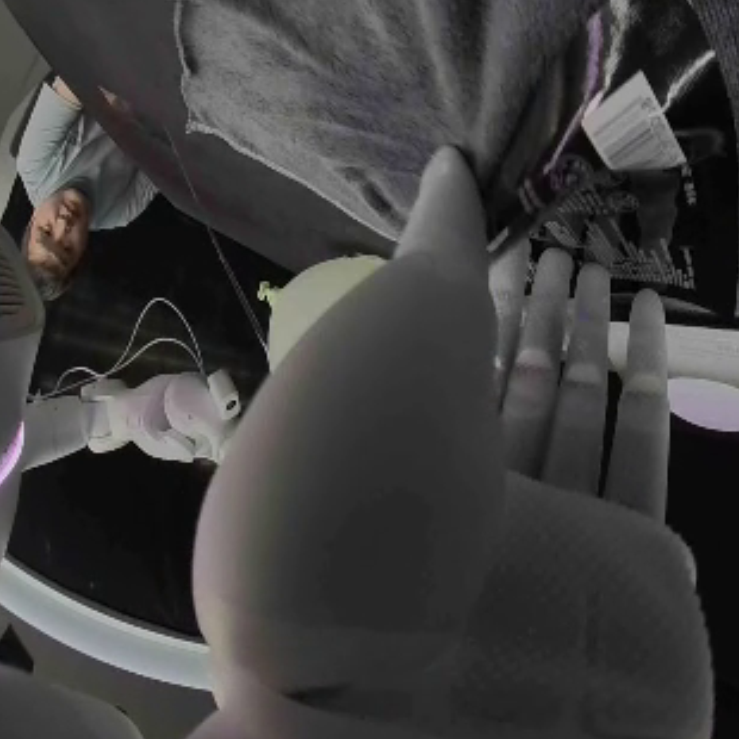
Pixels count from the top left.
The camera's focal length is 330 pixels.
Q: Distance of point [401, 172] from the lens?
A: 0.140m
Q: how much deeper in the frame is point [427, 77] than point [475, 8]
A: 0.027m
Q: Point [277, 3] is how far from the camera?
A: 0.072m
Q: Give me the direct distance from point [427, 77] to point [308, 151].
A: 0.095m
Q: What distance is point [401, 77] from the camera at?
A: 0.085m
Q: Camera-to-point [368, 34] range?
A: 0.074m
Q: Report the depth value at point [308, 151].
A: 0.157m
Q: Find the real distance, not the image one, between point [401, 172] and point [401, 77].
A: 0.055m
